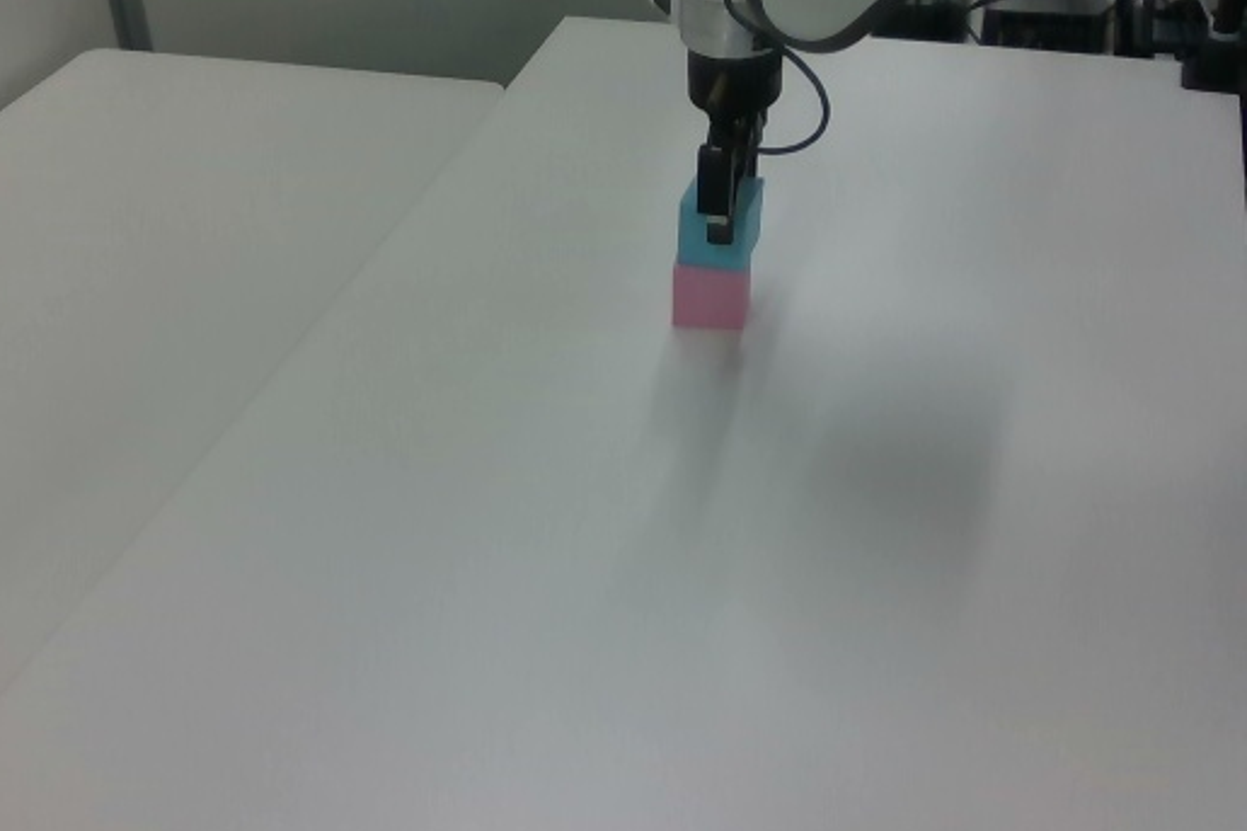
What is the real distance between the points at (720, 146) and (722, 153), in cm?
0.7
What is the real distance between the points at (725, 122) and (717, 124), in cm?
0.7
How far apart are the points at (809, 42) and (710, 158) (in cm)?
17.8
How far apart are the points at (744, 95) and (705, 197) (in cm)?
8.6
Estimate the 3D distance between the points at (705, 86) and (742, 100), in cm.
3.1
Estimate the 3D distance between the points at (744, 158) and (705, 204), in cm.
5.1
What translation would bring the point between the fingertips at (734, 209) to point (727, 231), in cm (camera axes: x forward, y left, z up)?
-5.0, 1.5, -2.5
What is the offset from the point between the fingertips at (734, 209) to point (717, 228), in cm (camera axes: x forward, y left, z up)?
-4.9, 2.3, -2.3
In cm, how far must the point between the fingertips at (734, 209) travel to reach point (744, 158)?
8.2
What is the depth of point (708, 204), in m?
1.202
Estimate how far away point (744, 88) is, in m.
1.162
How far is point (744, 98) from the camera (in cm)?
116.8
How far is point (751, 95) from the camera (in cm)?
116.6
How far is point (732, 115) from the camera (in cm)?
117.8
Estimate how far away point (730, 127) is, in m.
1.185
